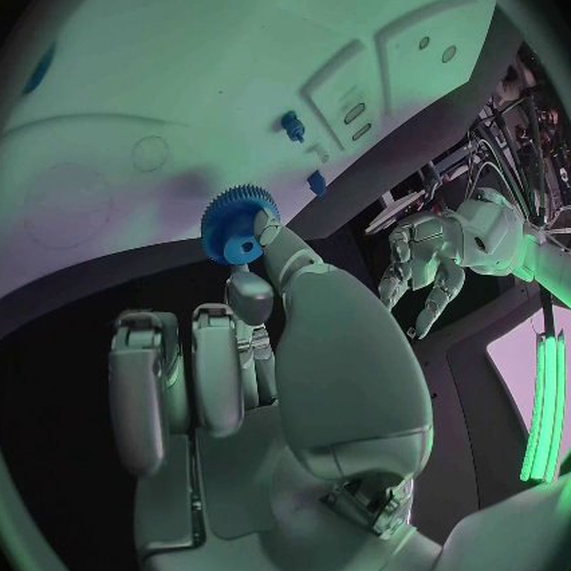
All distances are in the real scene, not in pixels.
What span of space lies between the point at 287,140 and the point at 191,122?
8.6 centimetres

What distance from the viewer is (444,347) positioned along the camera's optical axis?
75.73 inches

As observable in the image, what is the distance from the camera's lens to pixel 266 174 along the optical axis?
0.554 ft

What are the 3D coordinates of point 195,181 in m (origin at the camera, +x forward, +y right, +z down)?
(0.123, -0.070, -0.066)

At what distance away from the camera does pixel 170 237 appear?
16.0 centimetres

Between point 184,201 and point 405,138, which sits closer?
point 184,201

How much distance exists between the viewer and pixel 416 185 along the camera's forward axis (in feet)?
3.761

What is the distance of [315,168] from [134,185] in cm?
19.0

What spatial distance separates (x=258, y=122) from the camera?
4.34 inches

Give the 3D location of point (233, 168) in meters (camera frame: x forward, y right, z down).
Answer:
(0.137, -0.043, -0.079)

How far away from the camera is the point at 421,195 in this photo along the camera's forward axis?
1.096 meters

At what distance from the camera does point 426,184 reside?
1.014 m

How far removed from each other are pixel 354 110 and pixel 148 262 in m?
0.240

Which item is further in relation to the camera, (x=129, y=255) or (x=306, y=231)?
(x=306, y=231)

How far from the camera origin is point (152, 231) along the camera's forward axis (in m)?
0.133

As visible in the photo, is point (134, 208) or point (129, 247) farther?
point (129, 247)

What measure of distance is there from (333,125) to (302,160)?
4.8 centimetres

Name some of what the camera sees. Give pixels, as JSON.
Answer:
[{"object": "gear", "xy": [239, 224]}]
